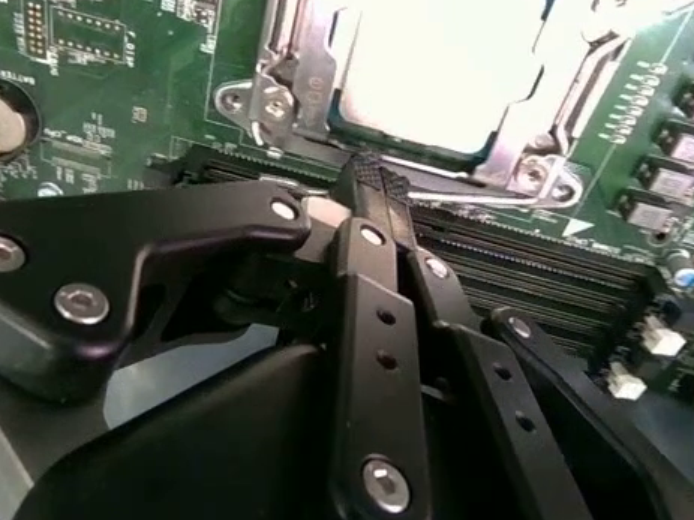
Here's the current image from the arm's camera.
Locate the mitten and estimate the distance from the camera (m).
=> not found
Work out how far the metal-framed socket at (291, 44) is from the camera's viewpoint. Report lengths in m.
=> 0.142
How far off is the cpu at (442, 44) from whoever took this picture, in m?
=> 0.137
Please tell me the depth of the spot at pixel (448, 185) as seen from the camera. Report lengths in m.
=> 0.165
